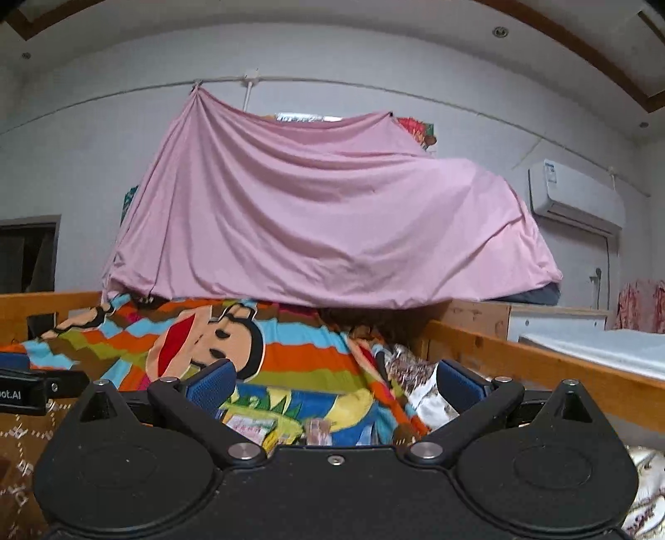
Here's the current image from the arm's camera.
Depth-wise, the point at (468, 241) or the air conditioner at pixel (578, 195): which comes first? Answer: The point at (468, 241).
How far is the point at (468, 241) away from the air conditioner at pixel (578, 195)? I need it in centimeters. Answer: 108.6 centimeters.
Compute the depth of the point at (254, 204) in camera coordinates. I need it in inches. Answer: 40.4 inches.
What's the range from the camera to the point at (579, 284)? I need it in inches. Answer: 57.5 inches.
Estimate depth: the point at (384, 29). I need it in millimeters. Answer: 1324 millimeters.
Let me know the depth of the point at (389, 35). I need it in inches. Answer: 52.2 inches.
